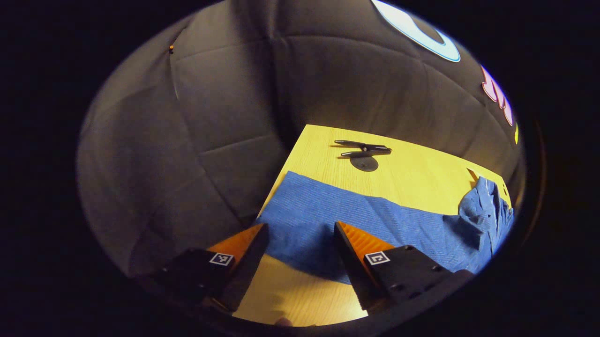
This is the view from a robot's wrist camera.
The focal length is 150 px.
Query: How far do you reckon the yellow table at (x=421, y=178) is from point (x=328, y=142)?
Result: Roughly 23.1 centimetres.
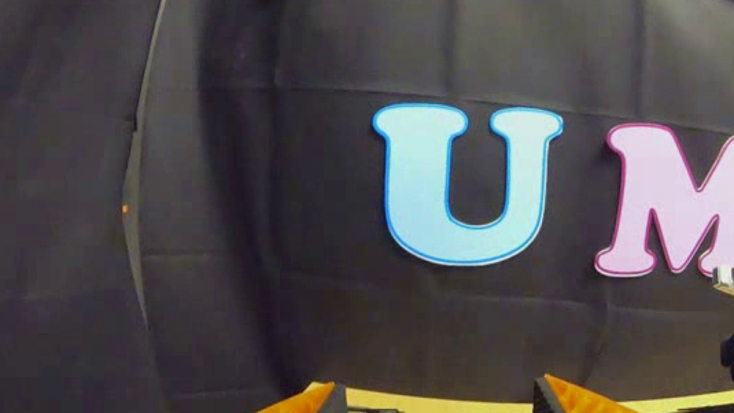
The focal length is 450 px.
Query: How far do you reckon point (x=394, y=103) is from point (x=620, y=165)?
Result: Roughly 41.6 centimetres.
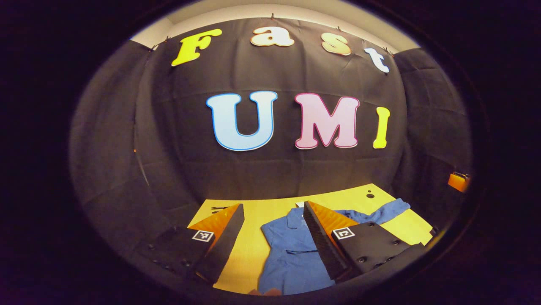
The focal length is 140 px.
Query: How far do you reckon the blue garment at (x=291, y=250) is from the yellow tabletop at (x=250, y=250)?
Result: Roughly 15.7 centimetres.
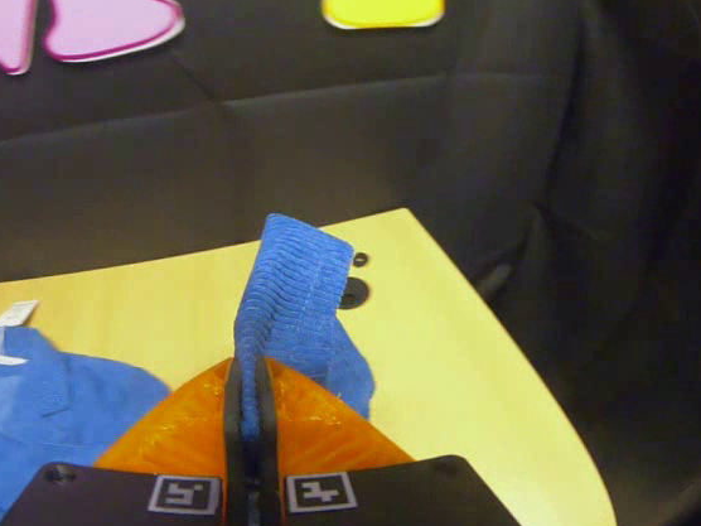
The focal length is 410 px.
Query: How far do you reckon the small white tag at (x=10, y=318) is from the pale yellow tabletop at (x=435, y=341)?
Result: Roughly 51.8 centimetres.
